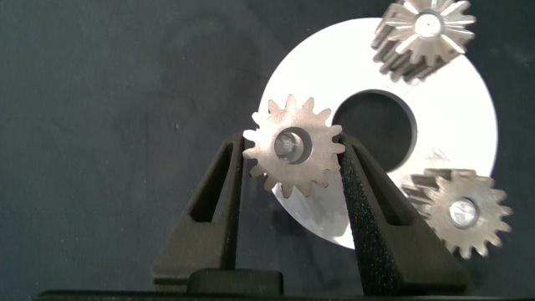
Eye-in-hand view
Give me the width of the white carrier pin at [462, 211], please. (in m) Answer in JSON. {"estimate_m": 0.013}
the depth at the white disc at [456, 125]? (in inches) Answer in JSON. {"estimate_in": 6.3}
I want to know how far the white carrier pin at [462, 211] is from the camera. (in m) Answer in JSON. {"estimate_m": 0.132}
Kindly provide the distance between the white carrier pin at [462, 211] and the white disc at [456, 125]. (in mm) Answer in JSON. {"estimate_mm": 55}
